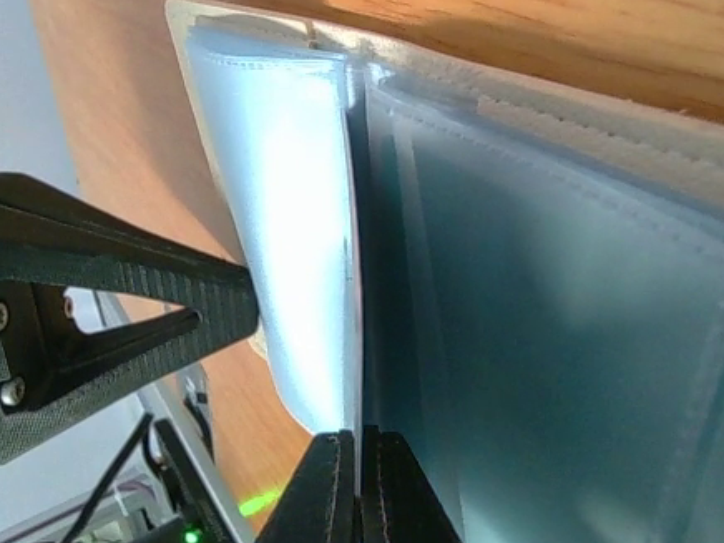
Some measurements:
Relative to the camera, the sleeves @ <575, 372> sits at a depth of 8.2 cm.
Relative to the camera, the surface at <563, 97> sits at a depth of 7.1 cm.
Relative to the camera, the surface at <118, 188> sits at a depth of 34.1 cm.
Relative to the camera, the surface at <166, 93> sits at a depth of 20.6 cm.
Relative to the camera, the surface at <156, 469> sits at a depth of 46.1 cm.
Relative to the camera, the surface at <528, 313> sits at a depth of 8.6 cm.
